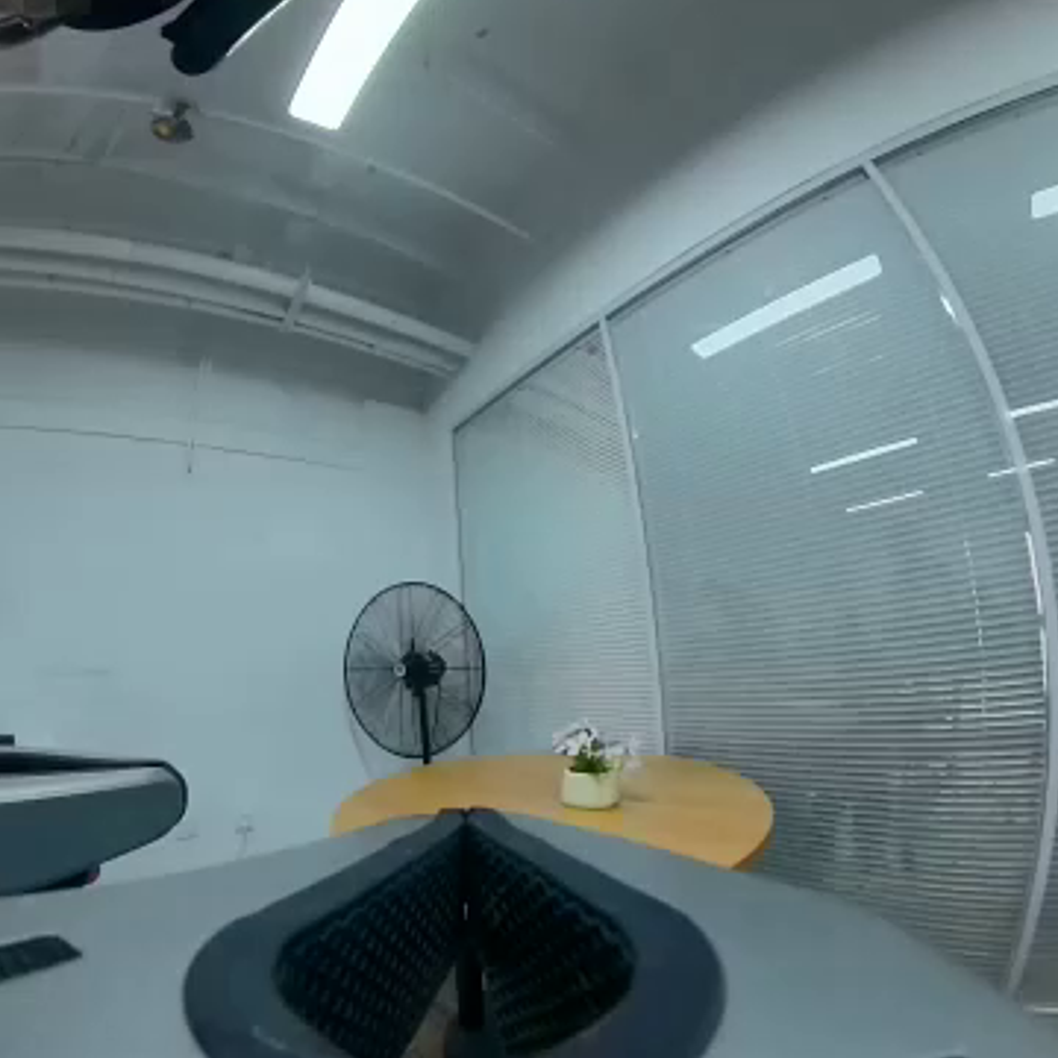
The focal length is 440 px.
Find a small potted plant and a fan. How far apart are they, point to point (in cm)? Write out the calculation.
Small potted plant: pixel (592, 777), depth ~ 89.2 cm
Fan: pixel (415, 656), depth ~ 194.2 cm
Difference across the image ~ 50.4 cm
Depth difference = 194.2 - 89.2 = 105.0 cm
Distance = sqrt(difference across the image**2 + depth difference**2) = sqrt(50.4**2 + 105.0**2) = 116.5 cm
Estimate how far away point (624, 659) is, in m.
1.507
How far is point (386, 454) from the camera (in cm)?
244.2
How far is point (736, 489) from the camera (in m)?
1.197
